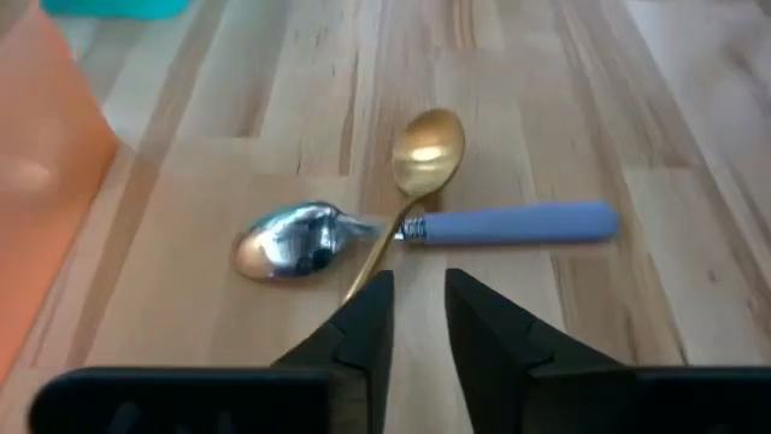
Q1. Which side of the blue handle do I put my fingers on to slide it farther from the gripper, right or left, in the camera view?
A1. Left.

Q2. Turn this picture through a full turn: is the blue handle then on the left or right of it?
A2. Right.

